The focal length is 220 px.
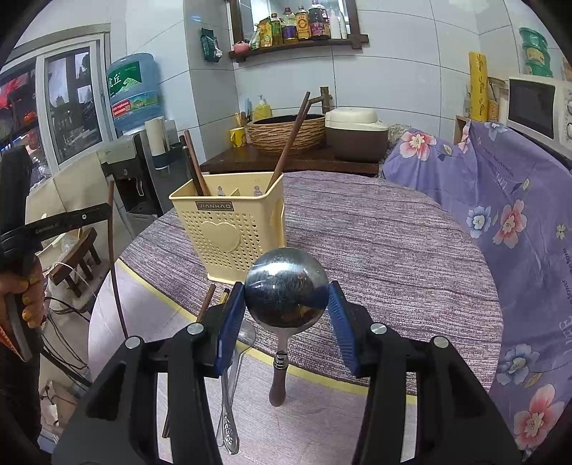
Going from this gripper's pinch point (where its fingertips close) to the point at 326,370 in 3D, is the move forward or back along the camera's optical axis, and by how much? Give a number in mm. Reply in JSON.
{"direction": "forward", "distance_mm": 75}

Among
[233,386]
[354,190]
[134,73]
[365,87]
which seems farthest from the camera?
[365,87]

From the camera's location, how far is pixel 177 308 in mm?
295

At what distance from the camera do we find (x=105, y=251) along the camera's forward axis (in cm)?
88.5

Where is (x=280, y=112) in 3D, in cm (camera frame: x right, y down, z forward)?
(-3.5, -68.5, 114.1)

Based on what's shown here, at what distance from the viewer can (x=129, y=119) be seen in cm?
73.2

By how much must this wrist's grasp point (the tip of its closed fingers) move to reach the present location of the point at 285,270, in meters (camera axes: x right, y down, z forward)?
(-0.002, -0.016, -0.014)

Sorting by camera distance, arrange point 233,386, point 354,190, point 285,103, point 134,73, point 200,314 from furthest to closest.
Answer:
point 285,103 > point 134,73 > point 354,190 > point 200,314 > point 233,386

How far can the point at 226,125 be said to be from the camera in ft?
3.612

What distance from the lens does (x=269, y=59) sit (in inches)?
37.81

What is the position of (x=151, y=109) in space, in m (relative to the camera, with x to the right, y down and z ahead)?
(-0.651, -0.581, 0.791)

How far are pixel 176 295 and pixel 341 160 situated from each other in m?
0.688

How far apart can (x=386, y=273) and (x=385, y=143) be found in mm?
575

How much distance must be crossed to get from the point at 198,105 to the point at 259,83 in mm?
414

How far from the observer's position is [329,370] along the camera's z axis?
8.01 inches

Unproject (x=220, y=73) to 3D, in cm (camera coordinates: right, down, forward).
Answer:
(-36.5, -86.7, 94.1)

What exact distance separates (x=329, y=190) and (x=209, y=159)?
2.370 feet

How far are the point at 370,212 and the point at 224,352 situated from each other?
0.436 metres

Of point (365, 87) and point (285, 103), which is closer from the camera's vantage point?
point (365, 87)

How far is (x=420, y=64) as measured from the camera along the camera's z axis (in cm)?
72.4

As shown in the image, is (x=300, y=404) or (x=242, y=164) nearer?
(x=300, y=404)

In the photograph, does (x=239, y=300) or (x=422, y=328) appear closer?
(x=239, y=300)

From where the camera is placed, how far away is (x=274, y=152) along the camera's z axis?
2.871 feet

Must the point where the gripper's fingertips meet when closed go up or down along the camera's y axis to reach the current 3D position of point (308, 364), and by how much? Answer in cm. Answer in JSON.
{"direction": "down", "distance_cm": 11.3}

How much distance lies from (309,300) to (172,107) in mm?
1167

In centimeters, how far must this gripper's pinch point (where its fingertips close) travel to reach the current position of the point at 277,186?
14.8

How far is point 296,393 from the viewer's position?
18.5cm
